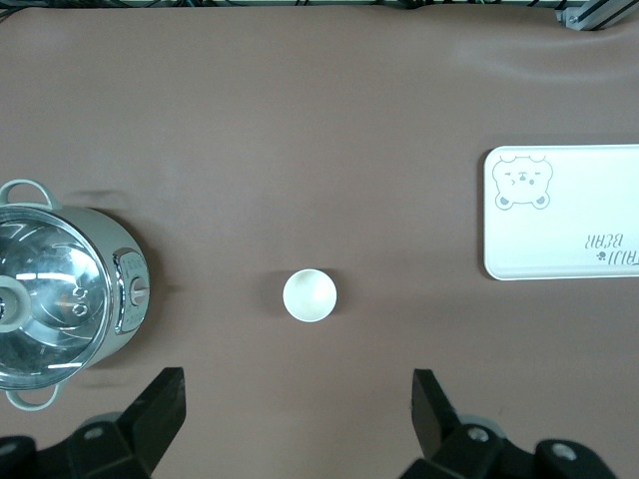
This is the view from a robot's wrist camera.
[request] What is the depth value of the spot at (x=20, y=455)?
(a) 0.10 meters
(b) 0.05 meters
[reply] (a) 0.10 meters
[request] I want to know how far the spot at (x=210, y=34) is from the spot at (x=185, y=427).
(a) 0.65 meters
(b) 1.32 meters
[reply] (a) 0.65 meters
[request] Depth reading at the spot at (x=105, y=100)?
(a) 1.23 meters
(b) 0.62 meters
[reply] (b) 0.62 meters
